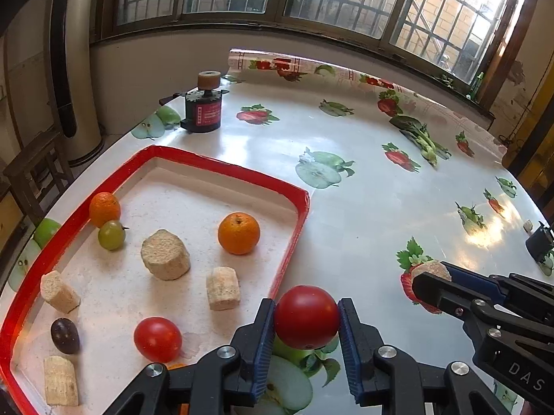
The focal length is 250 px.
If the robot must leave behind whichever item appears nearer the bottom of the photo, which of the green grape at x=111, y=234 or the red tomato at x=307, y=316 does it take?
the green grape
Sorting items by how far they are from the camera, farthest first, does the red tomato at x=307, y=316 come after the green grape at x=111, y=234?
yes
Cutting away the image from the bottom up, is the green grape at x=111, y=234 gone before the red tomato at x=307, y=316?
no
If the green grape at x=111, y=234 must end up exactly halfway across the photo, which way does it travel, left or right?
right
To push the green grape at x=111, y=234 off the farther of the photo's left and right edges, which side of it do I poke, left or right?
left
